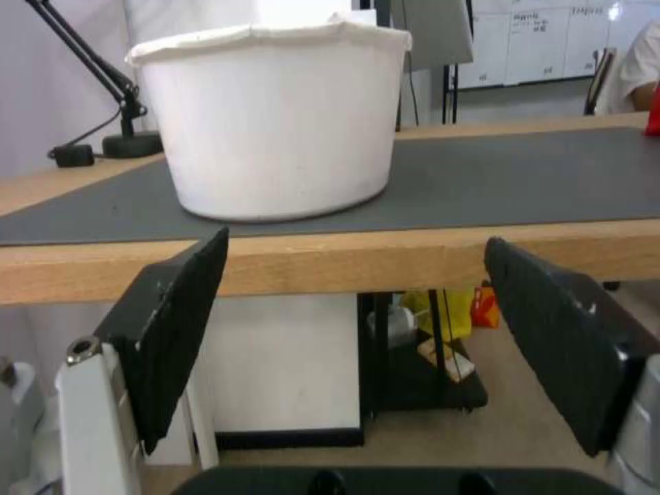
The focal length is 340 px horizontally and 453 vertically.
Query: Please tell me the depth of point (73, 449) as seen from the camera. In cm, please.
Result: approx. 5.9 cm
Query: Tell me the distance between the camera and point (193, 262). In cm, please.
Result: approx. 10.2 cm
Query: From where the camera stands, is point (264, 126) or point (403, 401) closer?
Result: point (264, 126)
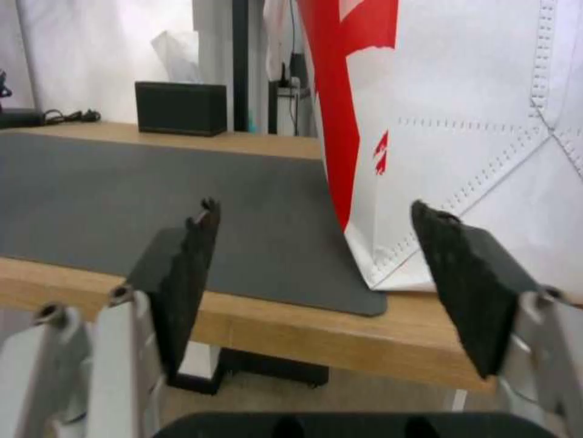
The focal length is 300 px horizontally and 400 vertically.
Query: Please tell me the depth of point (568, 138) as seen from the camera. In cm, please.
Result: approx. 19.0 cm
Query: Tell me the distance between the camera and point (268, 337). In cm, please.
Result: approx. 20.8 cm
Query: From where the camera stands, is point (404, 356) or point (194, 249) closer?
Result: point (194, 249)
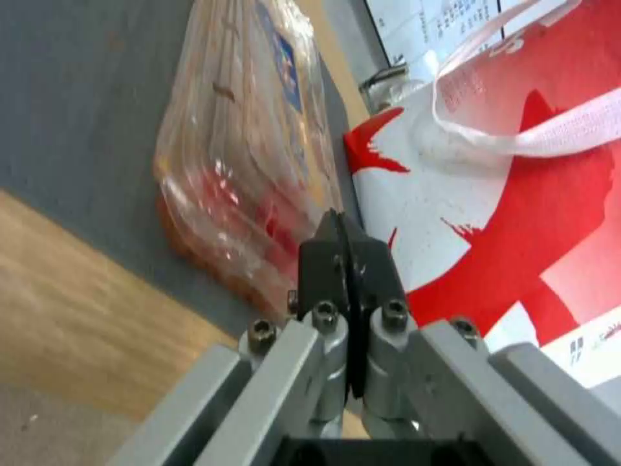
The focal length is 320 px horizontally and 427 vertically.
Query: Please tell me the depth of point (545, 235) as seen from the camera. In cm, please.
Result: approx. 23.4 cm
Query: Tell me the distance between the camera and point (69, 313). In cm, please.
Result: approx. 8.5 cm
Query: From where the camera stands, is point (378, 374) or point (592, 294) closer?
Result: point (378, 374)
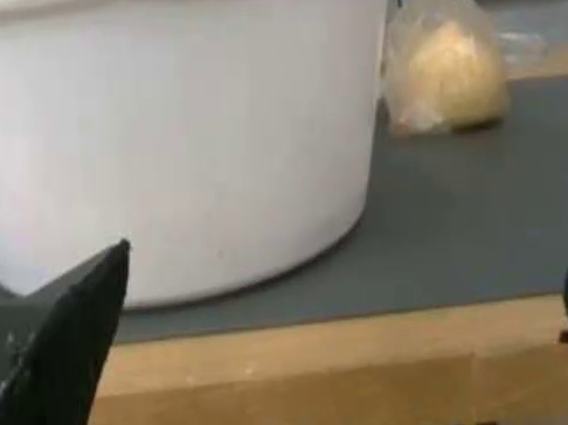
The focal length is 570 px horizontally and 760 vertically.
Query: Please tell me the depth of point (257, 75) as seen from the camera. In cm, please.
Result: approx. 20.2 cm
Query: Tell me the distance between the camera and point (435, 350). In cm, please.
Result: approx. 18.9 cm
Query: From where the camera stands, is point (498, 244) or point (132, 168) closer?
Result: point (132, 168)
